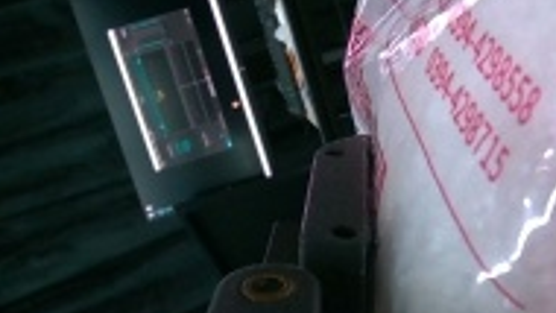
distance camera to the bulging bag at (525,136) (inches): 2.7
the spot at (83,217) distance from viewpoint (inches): 102.9
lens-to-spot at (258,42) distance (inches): 74.0
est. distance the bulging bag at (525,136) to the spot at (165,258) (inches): 102.5
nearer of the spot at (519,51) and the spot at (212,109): spot at (519,51)
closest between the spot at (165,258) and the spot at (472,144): spot at (472,144)
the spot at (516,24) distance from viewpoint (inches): 3.0
